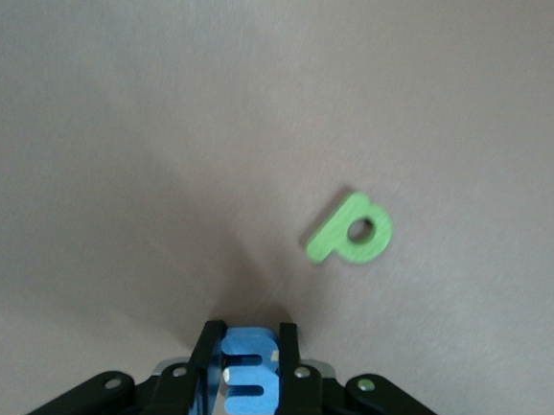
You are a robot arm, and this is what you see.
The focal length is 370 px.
the spot at (60, 7) z-depth (centimetres) ... 13.5
the spot at (445, 179) depth (from camera) (centimetres) ... 14.9
sensor-to-spot at (187, 326) distance (centimetres) ... 15.3
Distance (the spot at (160, 356), the spot at (445, 179)) (centimetres) ... 13.8
measured depth of the spot at (160, 356) (centimetres) ... 15.4
